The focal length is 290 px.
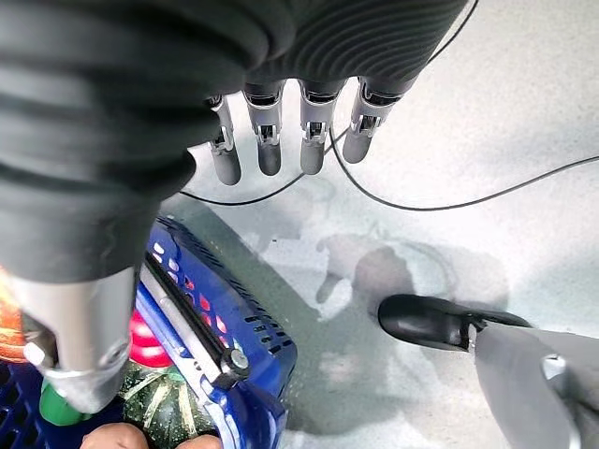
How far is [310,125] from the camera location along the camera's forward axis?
6.50 inches

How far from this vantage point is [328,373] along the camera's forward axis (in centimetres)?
51.6

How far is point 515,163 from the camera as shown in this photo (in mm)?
491

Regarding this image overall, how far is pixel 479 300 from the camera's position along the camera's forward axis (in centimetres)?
47.4

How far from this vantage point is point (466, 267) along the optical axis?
19.12 inches

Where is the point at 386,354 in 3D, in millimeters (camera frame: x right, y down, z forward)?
(171, 195, 503)

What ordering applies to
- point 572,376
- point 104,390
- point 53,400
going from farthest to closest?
point 53,400 → point 572,376 → point 104,390

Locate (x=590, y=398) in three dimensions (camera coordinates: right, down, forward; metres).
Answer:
(0.154, 0.081, 0.147)

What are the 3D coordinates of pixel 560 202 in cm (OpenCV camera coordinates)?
(43.2, -5.8, 46.6)

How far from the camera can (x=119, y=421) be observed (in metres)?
0.379

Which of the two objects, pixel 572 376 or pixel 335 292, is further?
pixel 335 292

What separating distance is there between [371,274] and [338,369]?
17.4cm

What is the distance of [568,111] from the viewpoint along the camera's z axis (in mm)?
482

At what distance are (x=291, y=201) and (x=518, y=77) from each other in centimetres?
43.9

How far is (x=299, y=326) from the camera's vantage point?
21.02 inches

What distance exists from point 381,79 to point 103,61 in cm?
9.2

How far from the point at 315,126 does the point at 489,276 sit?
1.493 ft

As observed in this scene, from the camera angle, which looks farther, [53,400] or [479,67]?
[479,67]

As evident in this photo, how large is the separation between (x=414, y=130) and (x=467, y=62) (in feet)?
0.491

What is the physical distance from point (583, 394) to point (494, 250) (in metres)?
0.380

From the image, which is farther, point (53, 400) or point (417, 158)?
point (417, 158)

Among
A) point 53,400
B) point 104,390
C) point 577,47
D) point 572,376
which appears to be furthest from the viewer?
point 577,47

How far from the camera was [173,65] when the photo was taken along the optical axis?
0.044m
